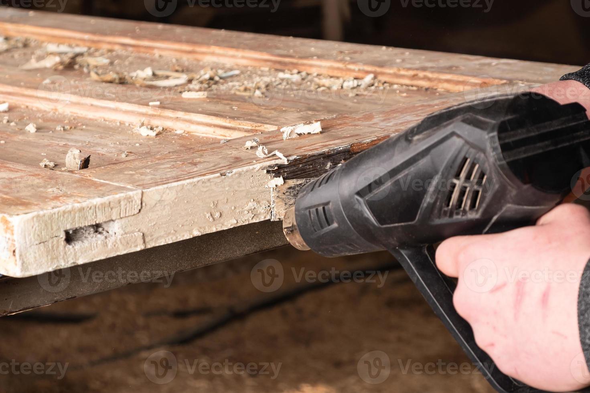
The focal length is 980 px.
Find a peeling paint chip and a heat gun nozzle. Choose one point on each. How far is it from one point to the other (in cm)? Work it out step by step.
Peeling paint chip: at (301, 130), depth ≈ 89.8 cm
Heat gun nozzle: at (293, 231), depth ≈ 82.3 cm
Offset in the image plane ≈ 9.0 cm
Depth offset = 89.8 − 82.3 = 7.5 cm
Straight-line distance = √(offset in the image plane² + depth offset²) = √(9.0² + 7.5²) = 11.7 cm
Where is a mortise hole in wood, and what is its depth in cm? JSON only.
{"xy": [90, 233], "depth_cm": 75.3}
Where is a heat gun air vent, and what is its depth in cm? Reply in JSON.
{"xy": [465, 189], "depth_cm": 69.2}
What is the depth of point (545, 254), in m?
0.655
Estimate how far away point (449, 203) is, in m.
0.701
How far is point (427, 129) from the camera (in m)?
0.696
